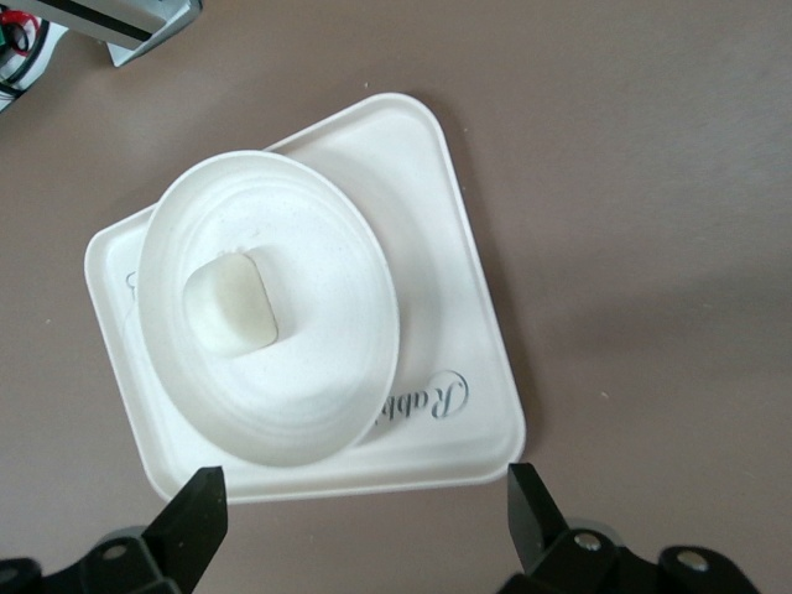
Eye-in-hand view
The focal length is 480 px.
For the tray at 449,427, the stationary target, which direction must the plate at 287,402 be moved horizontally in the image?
right
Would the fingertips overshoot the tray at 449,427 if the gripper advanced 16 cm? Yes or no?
yes
